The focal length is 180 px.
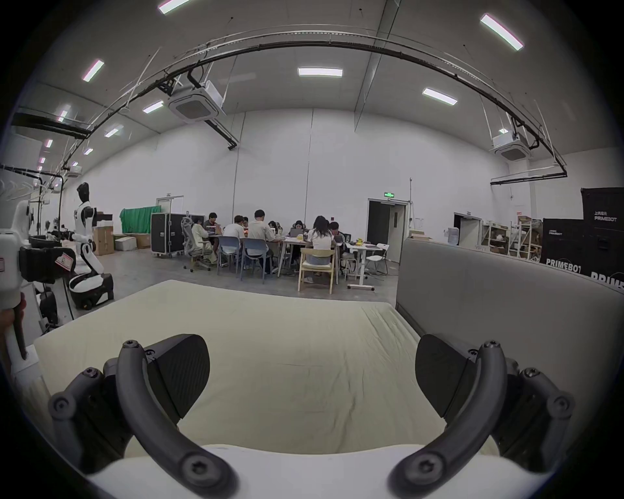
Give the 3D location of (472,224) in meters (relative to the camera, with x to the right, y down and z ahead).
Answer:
(7.293, -1.168, 6.314)

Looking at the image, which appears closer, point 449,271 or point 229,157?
point 449,271

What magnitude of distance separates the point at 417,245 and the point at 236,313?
47.08 inches

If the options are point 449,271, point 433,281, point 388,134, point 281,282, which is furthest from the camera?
point 388,134

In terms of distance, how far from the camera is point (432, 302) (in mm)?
794

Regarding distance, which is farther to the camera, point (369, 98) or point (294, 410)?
point (369, 98)

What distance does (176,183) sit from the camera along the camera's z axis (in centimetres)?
607.0

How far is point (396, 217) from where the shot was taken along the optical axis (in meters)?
6.481

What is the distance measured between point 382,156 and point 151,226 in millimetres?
7887

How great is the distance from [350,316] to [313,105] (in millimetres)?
7117

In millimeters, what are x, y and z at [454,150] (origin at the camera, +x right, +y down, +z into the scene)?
(5969, -4158, 5487)

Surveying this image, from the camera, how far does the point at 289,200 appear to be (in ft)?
19.734

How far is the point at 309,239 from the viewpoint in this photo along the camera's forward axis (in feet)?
9.930

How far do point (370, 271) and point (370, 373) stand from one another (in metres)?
4.293

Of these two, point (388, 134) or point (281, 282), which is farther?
point (388, 134)

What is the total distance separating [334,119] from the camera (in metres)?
5.616

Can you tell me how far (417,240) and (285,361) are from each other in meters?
1.011

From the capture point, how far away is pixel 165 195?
6145 mm

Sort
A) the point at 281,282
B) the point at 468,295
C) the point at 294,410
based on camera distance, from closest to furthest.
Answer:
the point at 294,410 → the point at 468,295 → the point at 281,282

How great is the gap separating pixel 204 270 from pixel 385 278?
4.207 metres

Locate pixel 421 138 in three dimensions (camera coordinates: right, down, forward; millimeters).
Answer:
(4273, -4345, 5525)

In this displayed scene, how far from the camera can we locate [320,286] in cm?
335.2

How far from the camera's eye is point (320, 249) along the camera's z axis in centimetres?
293.4
